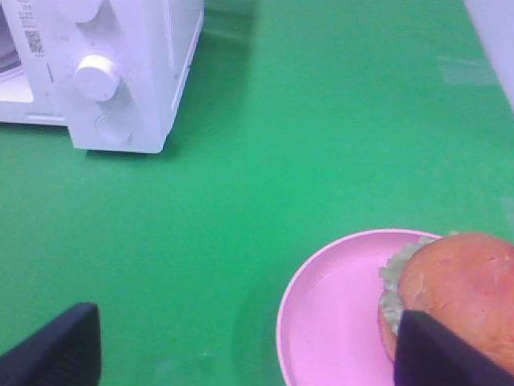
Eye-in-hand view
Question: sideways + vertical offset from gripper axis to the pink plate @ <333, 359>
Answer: Translate 6.6 cm right and 17.4 cm down.

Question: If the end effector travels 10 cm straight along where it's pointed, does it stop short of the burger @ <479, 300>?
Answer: yep

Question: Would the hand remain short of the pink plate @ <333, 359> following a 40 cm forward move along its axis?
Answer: nope

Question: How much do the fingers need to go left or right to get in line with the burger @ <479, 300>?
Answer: About 14.6 cm right, I think.

